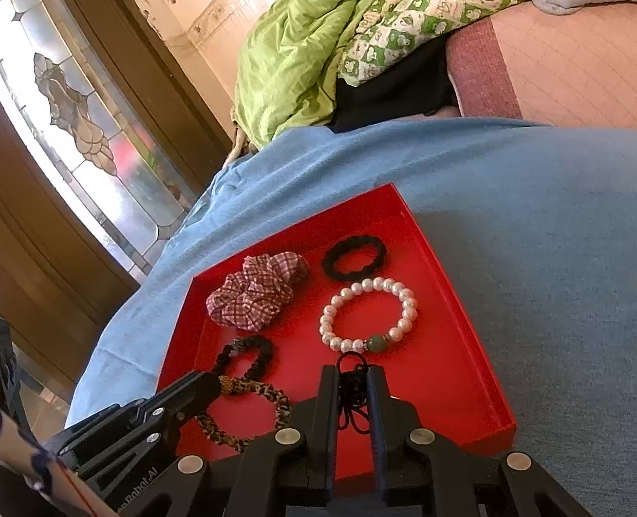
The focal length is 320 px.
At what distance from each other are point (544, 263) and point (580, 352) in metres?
0.074

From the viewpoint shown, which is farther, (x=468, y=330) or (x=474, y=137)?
(x=474, y=137)

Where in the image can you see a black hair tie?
[353,257]

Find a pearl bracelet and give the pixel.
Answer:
(368,316)

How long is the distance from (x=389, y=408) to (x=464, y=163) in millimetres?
320

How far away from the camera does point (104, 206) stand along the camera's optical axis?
0.808 m

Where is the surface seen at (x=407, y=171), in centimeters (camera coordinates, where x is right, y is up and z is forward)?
(10.2, 10.4, 35.1)

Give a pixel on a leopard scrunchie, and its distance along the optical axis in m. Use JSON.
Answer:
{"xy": [246, 418], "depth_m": 0.197}

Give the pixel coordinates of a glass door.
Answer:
[71, 118]

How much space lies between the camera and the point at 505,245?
0.676ft

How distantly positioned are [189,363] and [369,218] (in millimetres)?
220

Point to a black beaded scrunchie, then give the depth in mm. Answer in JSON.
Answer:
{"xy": [247, 357], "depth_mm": 243}

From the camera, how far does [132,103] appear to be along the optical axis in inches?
32.75

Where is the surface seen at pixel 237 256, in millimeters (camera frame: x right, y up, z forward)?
(-84, 3, 322)

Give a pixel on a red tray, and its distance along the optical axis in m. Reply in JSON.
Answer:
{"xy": [462, 349], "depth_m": 0.163}

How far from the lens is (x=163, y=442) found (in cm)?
10.4

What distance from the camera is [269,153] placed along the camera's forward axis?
1.937 feet

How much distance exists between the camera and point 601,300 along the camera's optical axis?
0.131m

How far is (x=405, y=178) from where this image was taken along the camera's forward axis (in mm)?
347

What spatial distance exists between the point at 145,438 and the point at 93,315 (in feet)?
2.948

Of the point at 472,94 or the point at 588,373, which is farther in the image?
the point at 472,94

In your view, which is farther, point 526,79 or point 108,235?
point 108,235

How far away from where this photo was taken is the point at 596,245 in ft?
0.517
